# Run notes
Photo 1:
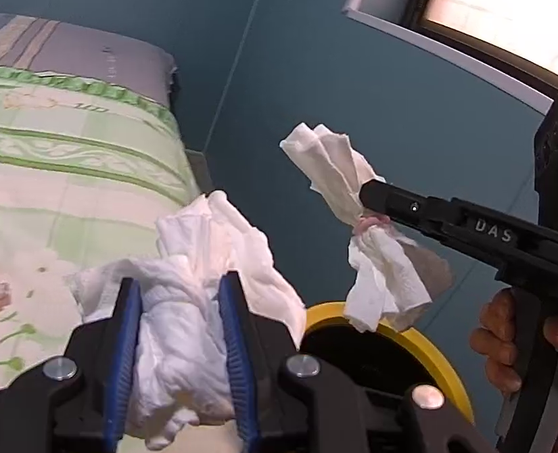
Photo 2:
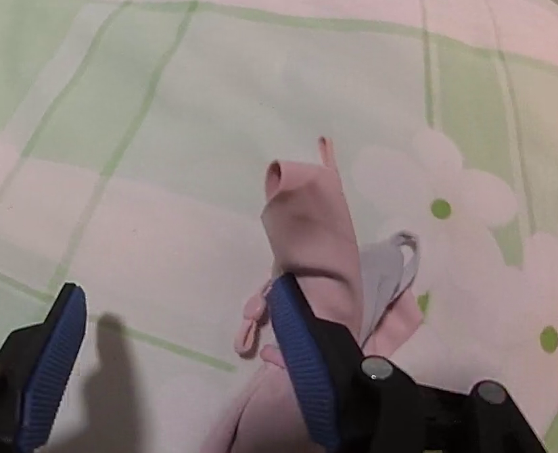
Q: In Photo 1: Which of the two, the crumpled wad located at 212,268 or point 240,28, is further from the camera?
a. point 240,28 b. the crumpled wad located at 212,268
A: a
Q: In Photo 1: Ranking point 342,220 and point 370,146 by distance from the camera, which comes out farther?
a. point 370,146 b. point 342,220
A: a
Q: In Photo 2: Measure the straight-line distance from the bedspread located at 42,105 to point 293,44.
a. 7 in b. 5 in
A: b
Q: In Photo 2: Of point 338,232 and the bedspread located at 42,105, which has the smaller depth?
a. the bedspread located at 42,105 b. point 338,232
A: b
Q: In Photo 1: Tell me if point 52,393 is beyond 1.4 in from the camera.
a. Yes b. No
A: a
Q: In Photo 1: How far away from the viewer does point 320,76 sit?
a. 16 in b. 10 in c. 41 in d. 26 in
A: c
